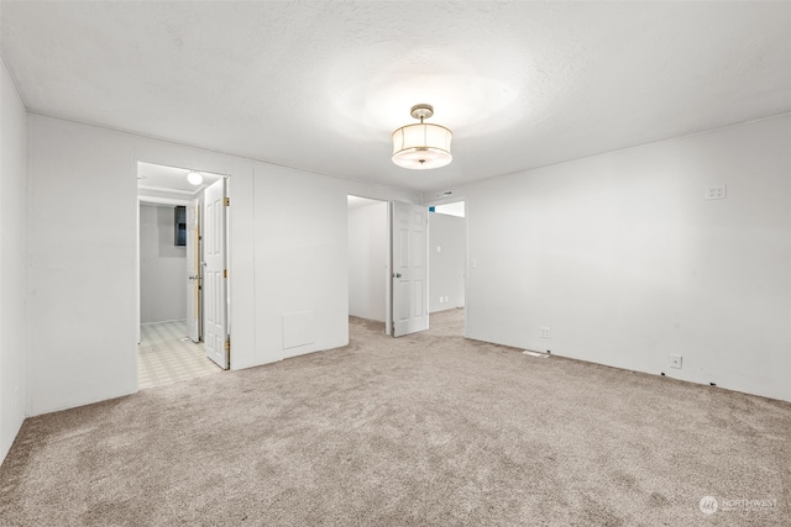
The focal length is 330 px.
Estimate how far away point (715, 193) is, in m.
3.098
